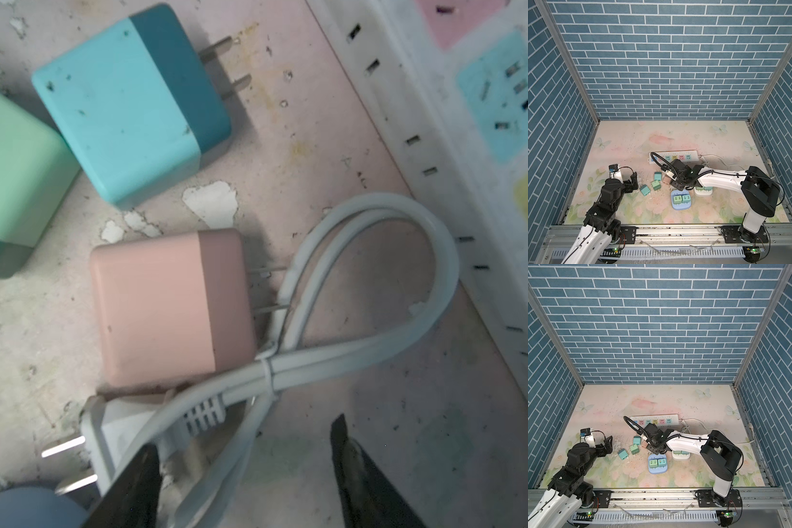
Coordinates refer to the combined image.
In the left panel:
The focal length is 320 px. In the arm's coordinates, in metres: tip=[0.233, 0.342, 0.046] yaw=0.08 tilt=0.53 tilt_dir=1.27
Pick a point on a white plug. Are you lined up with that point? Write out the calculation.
White plug: pixel (99, 434)
Where the gripper would land: (226, 412)
Error right in the image ≈ -0.043 m
Error up in the image ≈ 0.002 m
Image right, in the arm's axes = (cos(yaw), sin(yaw)) = (cos(0.08), sin(0.08)) = (0.997, 0.080)
Image up, in the arm's axes = (-sin(yaw), cos(yaw)) = (-0.080, 0.997)
Move = error right × image right + error up × image up = -0.043 × (0.997, 0.080) + 0.002 × (-0.080, 0.997) = (-0.043, -0.001) m
New position = tip + move = (0.233, 0.342) + (-0.043, -0.001) = (0.190, 0.341) m
Length of the move = √((-0.043)² + (-0.001)²) = 0.043 m
Lined up (within 0.02 m)? 0.043 ≥ 0.02, so no
